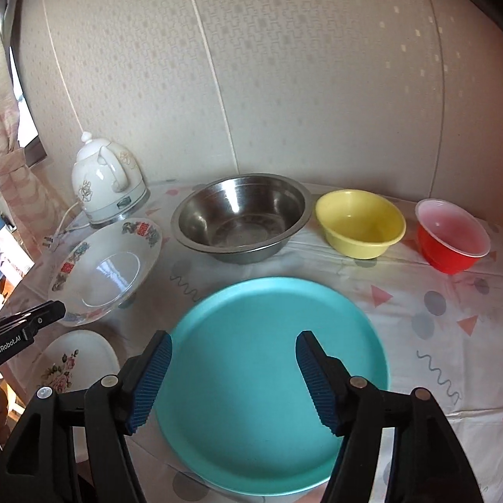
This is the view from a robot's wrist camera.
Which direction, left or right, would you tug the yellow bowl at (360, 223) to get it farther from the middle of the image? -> right
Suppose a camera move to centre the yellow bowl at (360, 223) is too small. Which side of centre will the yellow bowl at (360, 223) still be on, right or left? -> right
